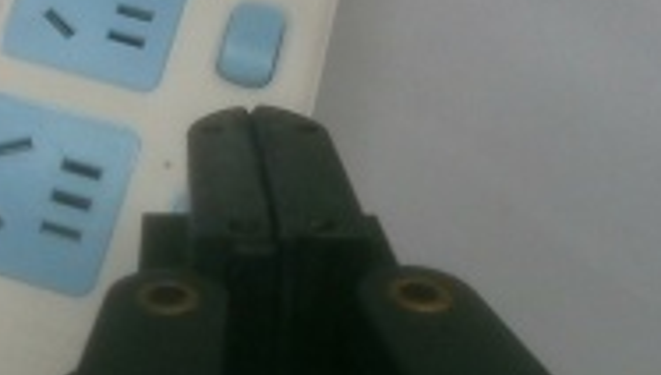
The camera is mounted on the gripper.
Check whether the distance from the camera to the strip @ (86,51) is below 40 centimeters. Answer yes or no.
Yes.
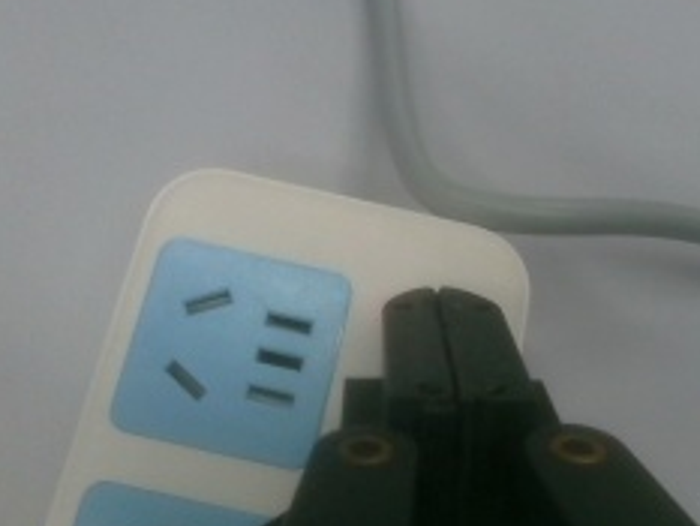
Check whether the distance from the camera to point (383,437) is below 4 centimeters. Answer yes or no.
No.
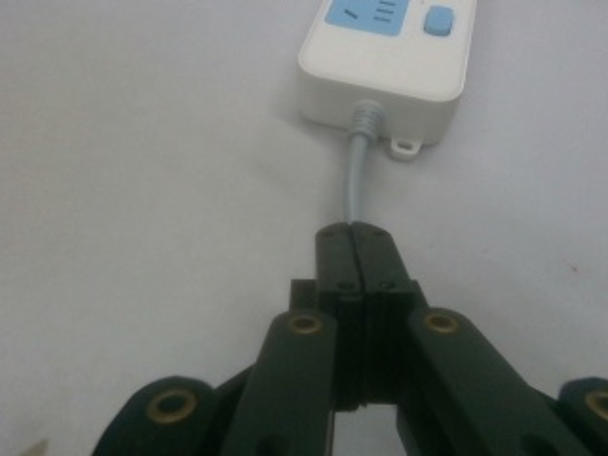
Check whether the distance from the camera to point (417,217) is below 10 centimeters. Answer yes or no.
No.
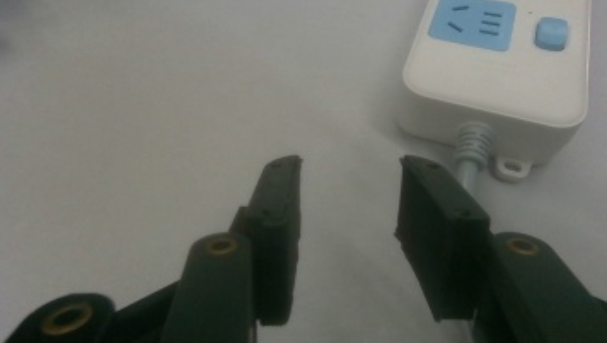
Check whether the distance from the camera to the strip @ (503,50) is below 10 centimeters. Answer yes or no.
No.
